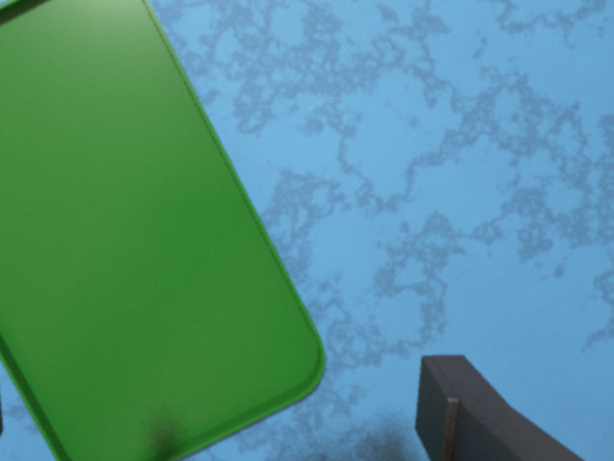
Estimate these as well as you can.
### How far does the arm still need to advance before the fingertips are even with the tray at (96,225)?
18.1cm

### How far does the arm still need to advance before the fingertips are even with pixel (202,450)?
16.3cm

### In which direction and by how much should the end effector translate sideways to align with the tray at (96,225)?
left by 6.0cm

